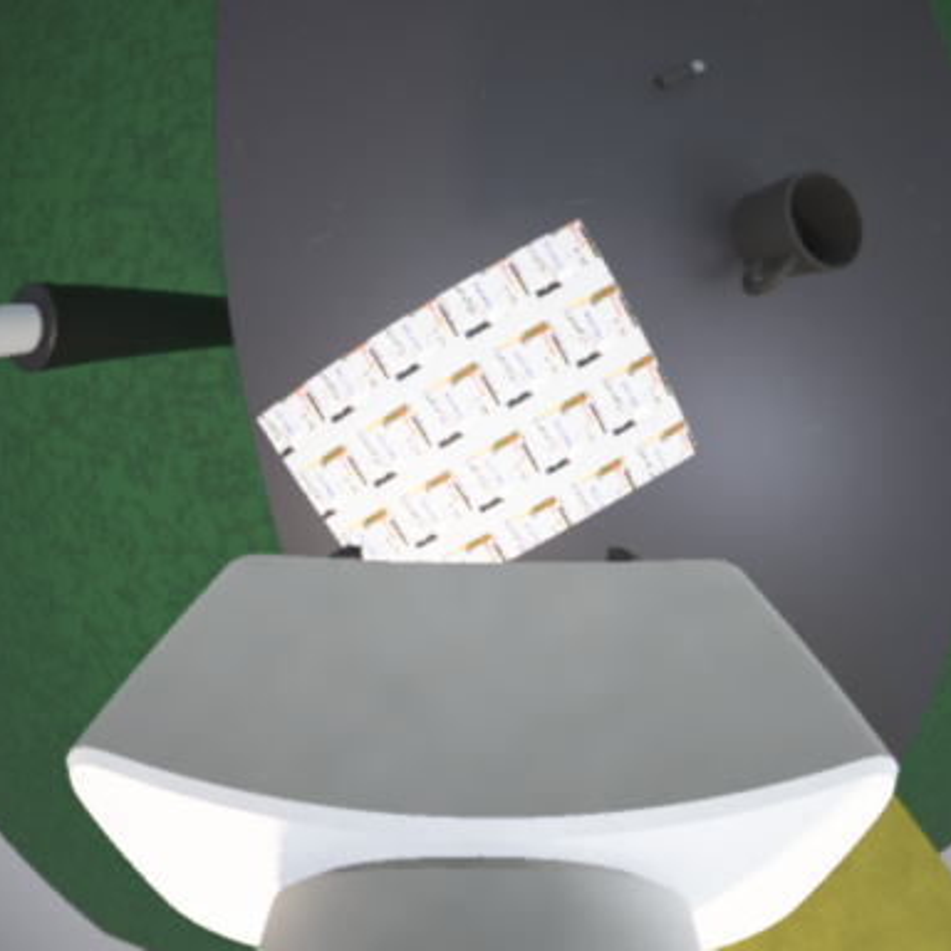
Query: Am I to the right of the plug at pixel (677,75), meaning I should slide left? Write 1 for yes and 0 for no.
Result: 0
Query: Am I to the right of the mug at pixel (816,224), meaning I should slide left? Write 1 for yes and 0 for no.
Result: 0
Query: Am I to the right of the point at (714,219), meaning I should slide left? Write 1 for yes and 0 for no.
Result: 0
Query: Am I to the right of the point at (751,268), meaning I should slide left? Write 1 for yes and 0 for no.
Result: 0
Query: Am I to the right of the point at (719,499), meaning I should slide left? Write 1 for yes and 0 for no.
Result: 0
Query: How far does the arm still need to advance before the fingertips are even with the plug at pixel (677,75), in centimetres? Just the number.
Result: 24.1
